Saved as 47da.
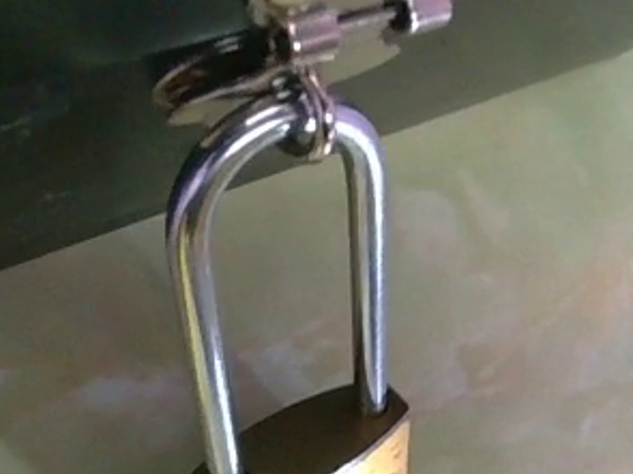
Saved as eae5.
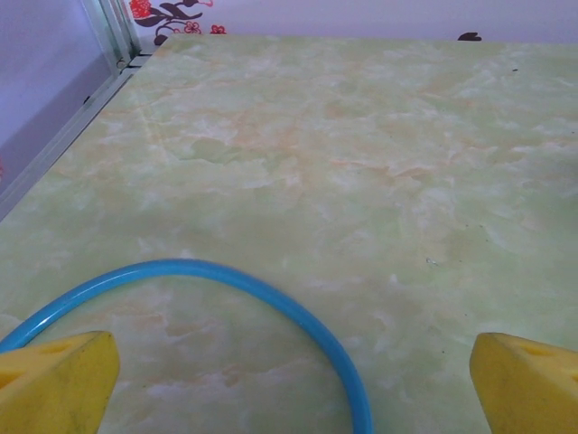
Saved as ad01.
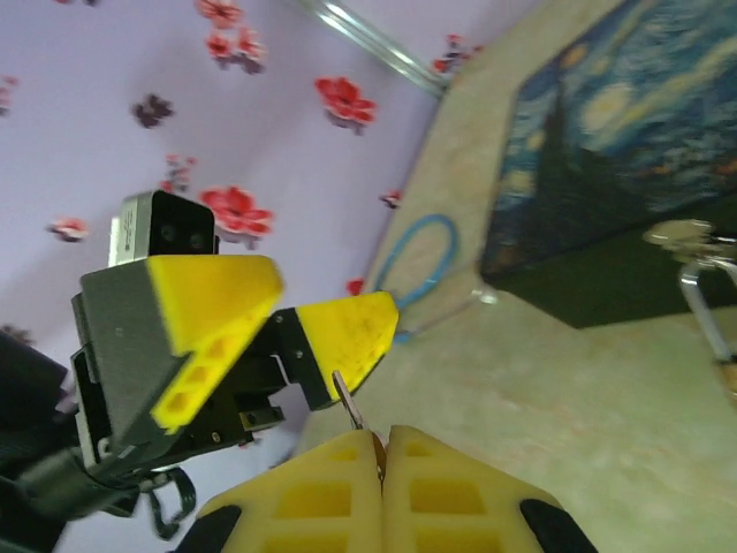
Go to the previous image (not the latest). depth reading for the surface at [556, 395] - 66 mm
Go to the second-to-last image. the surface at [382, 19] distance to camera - 388 mm
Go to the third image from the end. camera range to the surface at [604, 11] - 128 mm
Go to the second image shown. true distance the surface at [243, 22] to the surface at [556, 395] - 445 mm
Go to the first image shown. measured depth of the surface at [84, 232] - 116 mm
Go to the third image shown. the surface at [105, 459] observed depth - 140 mm
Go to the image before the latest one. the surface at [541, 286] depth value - 182 mm
